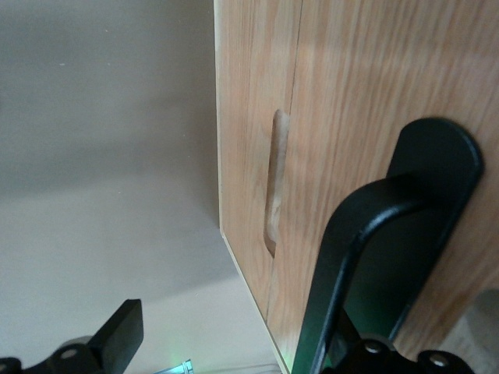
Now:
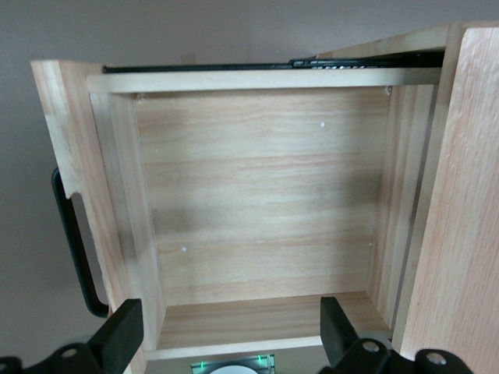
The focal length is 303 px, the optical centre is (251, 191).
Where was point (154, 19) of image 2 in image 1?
out of view
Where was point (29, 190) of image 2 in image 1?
out of view
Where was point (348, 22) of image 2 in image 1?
out of view
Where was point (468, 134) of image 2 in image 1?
out of view
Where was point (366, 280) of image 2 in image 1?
hidden
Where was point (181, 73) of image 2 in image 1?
out of view
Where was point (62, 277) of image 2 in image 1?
out of view
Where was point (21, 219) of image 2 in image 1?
out of view
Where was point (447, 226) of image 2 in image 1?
out of view
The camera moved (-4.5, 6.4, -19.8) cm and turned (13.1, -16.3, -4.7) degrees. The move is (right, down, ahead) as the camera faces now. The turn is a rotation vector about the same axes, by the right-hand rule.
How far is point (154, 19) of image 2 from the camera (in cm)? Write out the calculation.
In image 1: out of view, so can't triangulate
Estimated depth ≈ 45.2 cm
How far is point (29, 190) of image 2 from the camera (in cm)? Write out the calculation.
In image 1: out of view, so can't triangulate
Estimated depth ≈ 52.7 cm
